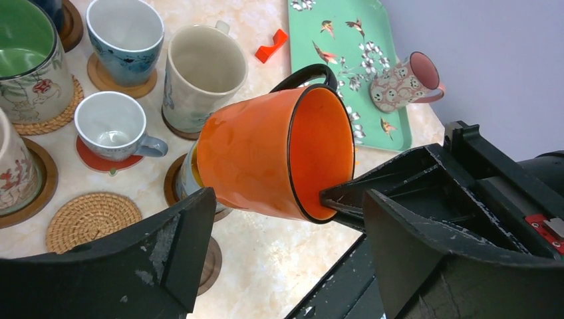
> Based on the photo, is the orange mug at pixel 275,149 too wide to grip with fingers that open to 60 mm? (Y/N)
Y
> In camera depth, does carrying the orange mug at pixel 275,149 to the bare woven coaster at pixel 98,212 take it farther from the lens or closer to the lens?
farther
> Tell me whether the dark wooden coaster at pixel 28,212 has to head closer to the camera or farther from the camera to reach the orange mug at pixel 275,149.
closer
> To get the orange mug at pixel 275,149 over to the bare woven coaster at pixel 98,212, would it have to go right or left in the image?
left
> Ignoring left and right, is the orange mug at pixel 275,149 up or down from the dark wooden coaster at pixel 28,212 in the picture?
up
> Which side of the image would the orange mug at pixel 275,149 move toward on its way to the dark wooden coaster at pixel 28,212, the left or the right?
left
> To get the bare woven coaster at pixel 98,212 to the orange mug at pixel 275,149, which way does it have to go in the frame: down or up?
up
